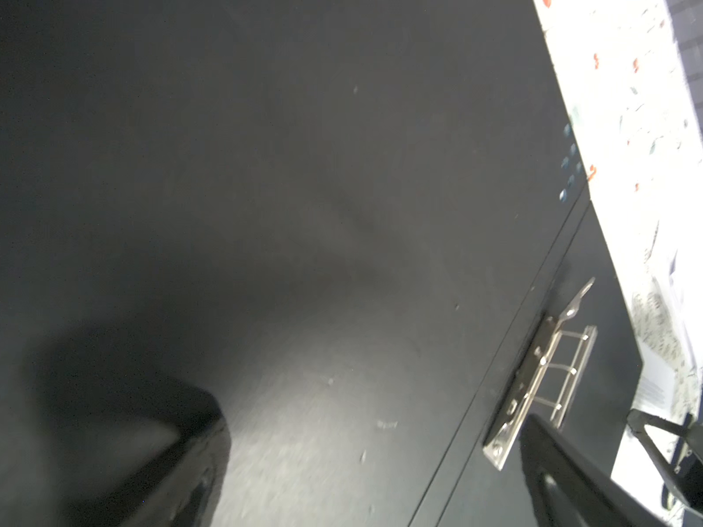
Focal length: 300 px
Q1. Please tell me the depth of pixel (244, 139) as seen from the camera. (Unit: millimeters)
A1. 98 mm.

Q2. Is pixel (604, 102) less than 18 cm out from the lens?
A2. No.

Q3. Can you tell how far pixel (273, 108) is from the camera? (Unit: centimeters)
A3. 10.2 cm.

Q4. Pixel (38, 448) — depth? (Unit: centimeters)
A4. 8.0 cm.

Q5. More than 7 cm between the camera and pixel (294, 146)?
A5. Yes.

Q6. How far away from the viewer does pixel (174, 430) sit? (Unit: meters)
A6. 0.094 m.

